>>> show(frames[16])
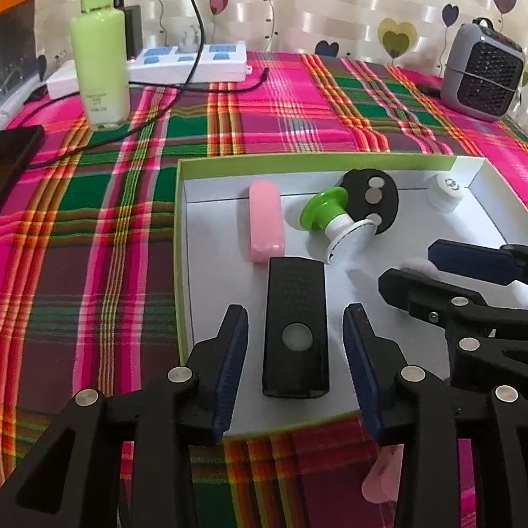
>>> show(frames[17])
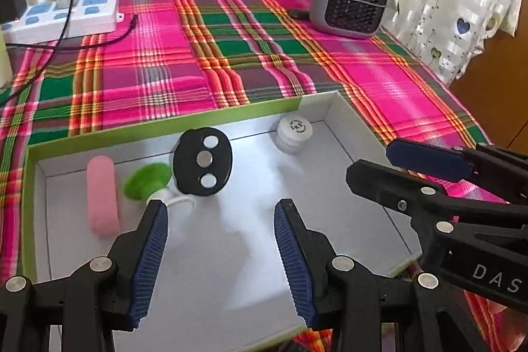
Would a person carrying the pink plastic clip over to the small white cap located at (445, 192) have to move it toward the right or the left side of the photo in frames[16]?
right
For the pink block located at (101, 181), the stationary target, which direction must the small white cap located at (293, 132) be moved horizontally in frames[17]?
left
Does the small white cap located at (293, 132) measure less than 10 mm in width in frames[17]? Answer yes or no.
No
